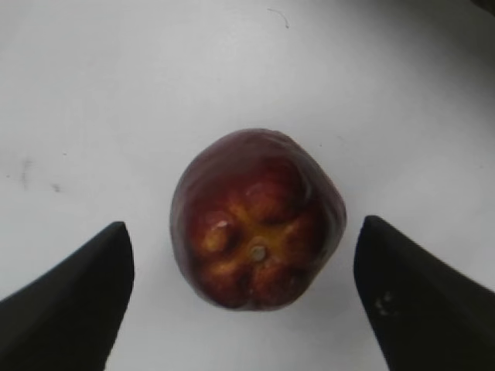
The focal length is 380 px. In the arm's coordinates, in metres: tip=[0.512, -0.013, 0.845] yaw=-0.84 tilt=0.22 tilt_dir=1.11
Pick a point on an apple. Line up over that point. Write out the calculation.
Apple: at (257, 217)
Spot straight below the gripper: (245, 251)
Gap right in the image ≈ 0.004 m
Gap up in the image ≈ 0.014 m
Image right, in the arm's axes = (cos(yaw), sin(yaw)) = (cos(-0.84), sin(-0.84)) = (0.667, -0.745)
Image up, in the arm's axes = (-sin(yaw), cos(yaw)) = (0.745, 0.667)
Move = gap right * image right + gap up * image up = 0.004 * (0.667, -0.745) + 0.014 * (0.745, 0.667) = (0.013, 0.006) m
Goal = tip + move = (0.512, -0.013) + (0.013, 0.006) = (0.525, -0.007) m
Distance to move = sqrt(0.013^2 + 0.006^2) = 0.014 m
Lined up to begin with (within 0.02 m)? 0.014 < 0.02, so yes
